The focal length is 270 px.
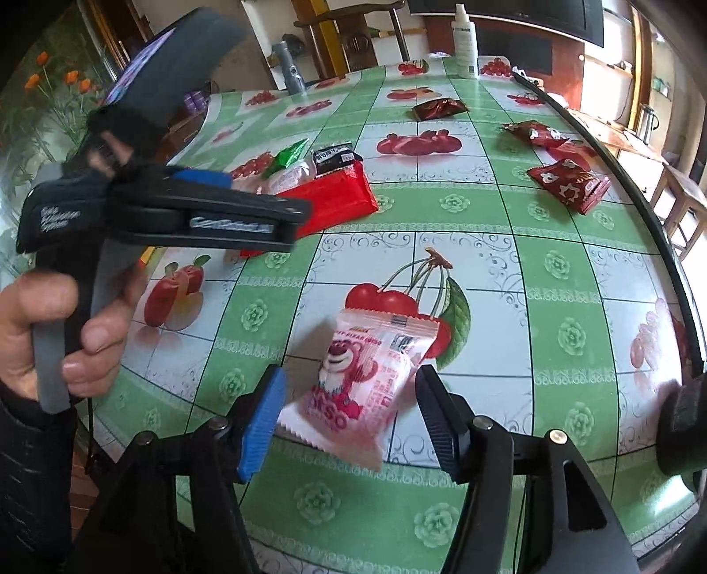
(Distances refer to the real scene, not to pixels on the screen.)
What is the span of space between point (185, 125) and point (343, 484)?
170.8 cm

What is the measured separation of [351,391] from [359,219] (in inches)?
5.30

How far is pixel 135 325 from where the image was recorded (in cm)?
20.4

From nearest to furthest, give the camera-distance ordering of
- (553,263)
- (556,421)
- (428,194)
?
1. (556,421)
2. (553,263)
3. (428,194)

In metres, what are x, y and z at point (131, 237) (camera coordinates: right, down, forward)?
(-0.079, -0.022, 0.073)

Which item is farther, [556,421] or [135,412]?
[135,412]

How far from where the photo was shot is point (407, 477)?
0.102 metres

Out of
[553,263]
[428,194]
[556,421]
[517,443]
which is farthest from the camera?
[428,194]

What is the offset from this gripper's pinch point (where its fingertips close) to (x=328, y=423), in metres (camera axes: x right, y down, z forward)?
(-0.010, 0.012, -0.031)

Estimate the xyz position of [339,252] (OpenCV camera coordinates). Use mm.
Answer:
(-7, -31, 182)

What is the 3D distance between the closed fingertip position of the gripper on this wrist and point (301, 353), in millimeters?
36

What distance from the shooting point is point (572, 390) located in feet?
0.321

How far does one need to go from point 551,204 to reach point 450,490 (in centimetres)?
20.7

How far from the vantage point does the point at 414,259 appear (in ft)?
0.536

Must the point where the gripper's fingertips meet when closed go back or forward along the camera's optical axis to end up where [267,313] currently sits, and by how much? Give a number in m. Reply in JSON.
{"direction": "forward", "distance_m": 0.040}

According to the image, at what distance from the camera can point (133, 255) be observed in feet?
0.283

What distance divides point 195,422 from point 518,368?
188 mm

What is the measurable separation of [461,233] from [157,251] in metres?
0.313

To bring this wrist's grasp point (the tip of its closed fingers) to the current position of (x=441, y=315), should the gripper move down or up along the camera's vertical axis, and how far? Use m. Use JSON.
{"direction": "up", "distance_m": 0.027}

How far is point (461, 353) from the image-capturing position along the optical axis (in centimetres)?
12.7

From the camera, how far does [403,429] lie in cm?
11.5

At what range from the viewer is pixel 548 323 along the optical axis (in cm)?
12.0

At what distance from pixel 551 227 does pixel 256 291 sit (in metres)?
0.215

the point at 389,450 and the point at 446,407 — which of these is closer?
the point at 446,407

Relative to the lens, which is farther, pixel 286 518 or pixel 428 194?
pixel 428 194

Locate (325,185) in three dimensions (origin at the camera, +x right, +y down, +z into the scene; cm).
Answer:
(-1.9, -9.0, 20.2)

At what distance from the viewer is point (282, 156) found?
0.239 metres
